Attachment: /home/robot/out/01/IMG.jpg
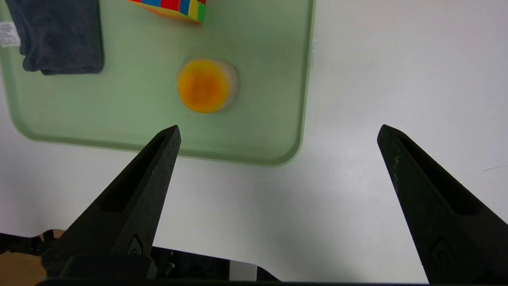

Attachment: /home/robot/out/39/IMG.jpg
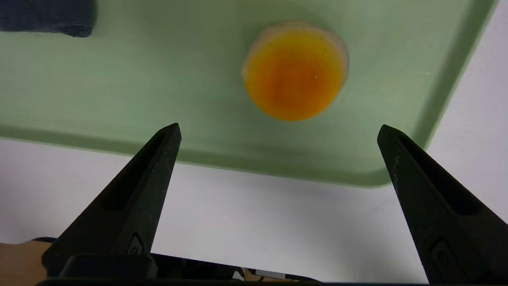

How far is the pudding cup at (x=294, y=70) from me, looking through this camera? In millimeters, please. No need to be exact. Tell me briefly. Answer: In camera coordinates, the pudding cup at (x=294, y=70) has a depth of 139 mm.
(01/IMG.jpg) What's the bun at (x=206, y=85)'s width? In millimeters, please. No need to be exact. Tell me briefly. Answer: A gripper closing on the bun at (x=206, y=85) needs an opening of about 63 mm.
